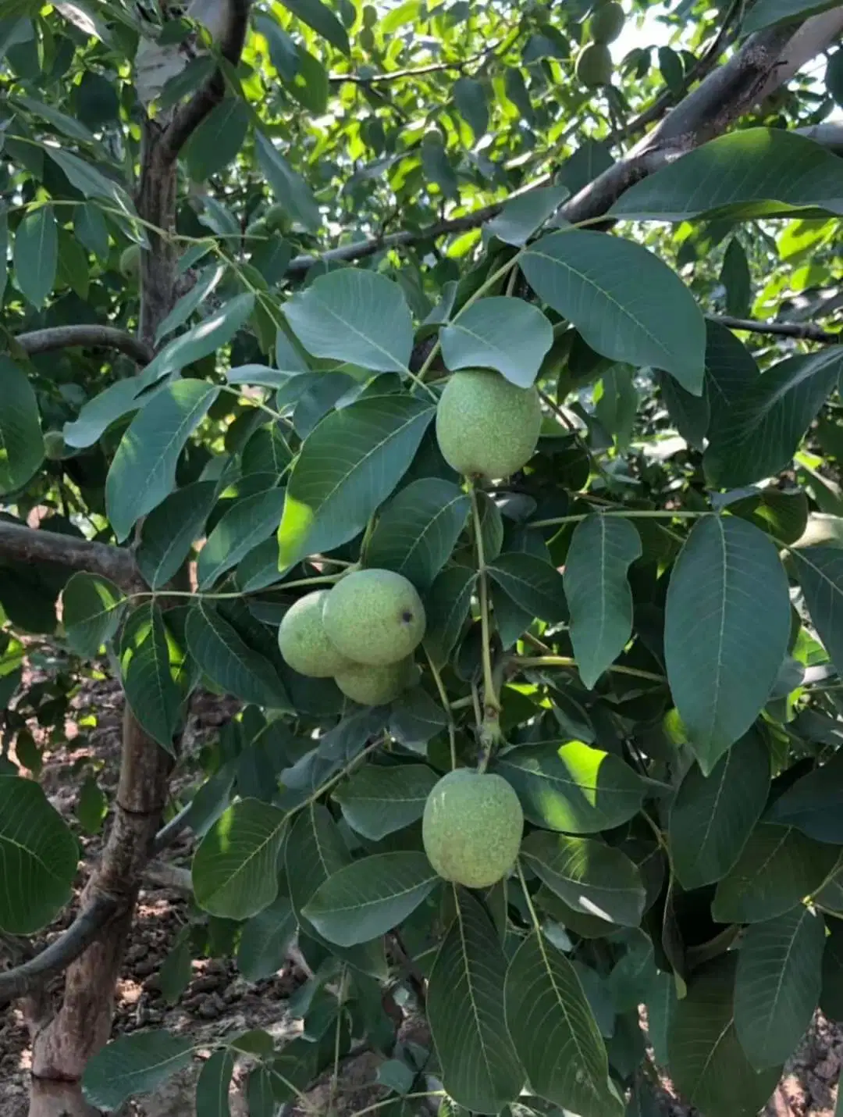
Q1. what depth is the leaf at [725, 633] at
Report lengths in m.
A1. 0.598 meters, roughly.

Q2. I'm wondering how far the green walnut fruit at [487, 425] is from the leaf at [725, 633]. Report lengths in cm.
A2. They're about 14.0 centimeters apart.

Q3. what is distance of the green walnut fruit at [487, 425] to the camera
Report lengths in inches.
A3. I'd estimate 24.5 inches.

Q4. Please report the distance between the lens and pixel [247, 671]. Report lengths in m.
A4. Around 0.765 meters.

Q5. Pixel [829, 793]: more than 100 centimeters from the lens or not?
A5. no

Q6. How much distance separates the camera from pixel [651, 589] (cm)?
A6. Maybe 76.5 centimeters.

